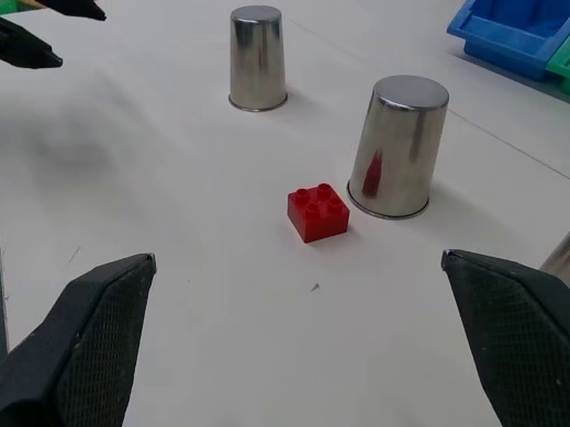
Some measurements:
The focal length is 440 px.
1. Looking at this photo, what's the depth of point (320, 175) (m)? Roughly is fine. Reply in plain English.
From the viewpoint of this photo, point (320, 175) is 0.33 m away.
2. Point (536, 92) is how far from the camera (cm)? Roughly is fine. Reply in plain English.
Point (536, 92) lies at roughly 45 cm from the camera.
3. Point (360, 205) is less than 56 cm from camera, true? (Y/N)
Y
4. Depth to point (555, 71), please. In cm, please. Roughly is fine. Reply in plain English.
Seen from the camera, point (555, 71) lies at a depth of 43 cm.
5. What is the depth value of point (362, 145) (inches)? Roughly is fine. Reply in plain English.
The estimated depth of point (362, 145) from the camera is 11 in.
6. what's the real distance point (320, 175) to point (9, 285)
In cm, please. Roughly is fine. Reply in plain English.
Measured point to point, point (320, 175) and point (9, 285) are 22 cm apart.
